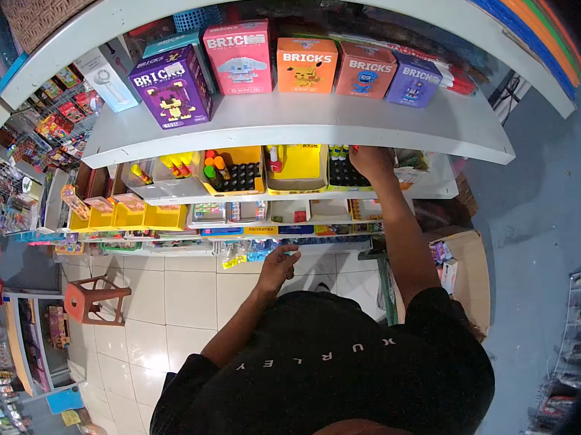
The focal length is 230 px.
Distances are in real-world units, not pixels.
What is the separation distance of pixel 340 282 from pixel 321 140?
129.3cm

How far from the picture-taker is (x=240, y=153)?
51.2 centimetres

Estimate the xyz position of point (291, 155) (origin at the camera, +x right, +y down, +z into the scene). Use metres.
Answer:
(0.003, -0.155, 0.554)

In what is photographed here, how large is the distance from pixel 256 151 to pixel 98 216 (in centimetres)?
85.3

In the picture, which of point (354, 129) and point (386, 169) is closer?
point (354, 129)

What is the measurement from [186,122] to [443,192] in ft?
2.17

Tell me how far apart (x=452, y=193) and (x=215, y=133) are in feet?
2.11

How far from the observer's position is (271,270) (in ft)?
1.64

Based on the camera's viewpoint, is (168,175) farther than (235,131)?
Yes

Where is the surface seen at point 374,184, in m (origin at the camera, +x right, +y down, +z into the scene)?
(0.160, -0.063, 0.410)

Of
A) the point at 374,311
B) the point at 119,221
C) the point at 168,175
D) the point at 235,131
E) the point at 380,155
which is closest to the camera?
the point at 235,131

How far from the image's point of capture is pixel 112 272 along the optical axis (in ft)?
4.53

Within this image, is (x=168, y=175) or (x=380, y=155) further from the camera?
(x=168, y=175)

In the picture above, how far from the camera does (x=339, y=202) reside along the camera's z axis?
0.85 m

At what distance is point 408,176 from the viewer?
1.537 feet

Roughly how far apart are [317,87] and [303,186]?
26.5 centimetres

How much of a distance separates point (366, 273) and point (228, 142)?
140.3 cm

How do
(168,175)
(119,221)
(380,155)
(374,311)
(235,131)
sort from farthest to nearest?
(374,311)
(119,221)
(168,175)
(380,155)
(235,131)

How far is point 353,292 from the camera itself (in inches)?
57.07

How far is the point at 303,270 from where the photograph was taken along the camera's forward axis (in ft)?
4.79

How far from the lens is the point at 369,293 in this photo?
1.43 meters

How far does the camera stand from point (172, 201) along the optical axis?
0.54 m

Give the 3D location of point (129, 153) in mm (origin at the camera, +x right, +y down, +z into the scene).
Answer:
(-262, -109, 298)
